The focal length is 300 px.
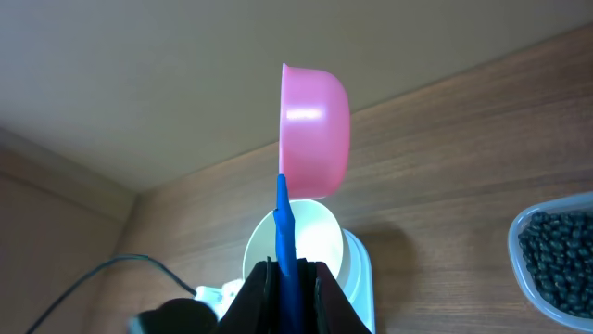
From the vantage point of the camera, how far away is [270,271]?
84 millimetres

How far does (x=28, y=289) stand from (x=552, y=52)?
121.3 centimetres

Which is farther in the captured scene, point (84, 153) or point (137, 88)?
point (84, 153)

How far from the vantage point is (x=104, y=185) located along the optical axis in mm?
959

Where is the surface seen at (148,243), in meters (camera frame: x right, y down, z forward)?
(-0.410, 0.219, 0.847)

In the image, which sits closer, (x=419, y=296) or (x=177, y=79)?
(x=419, y=296)

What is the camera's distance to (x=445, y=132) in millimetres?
485

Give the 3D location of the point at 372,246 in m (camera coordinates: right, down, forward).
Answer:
(0.123, 0.123, 0.461)

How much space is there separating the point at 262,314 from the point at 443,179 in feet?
1.47

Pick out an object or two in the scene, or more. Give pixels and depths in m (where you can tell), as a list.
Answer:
- pink plastic scoop [315,130]
- tiny black beads [561,255]: 0.281 m
- clear tub [519,231]

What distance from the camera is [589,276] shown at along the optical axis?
0.27 meters

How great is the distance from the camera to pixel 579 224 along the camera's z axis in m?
0.28

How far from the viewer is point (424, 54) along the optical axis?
0.50 meters

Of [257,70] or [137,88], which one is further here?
[137,88]

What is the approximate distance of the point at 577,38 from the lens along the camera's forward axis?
437 millimetres

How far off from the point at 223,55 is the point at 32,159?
69.2 centimetres

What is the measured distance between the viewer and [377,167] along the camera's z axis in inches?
20.77

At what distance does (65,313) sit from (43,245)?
0.632 ft
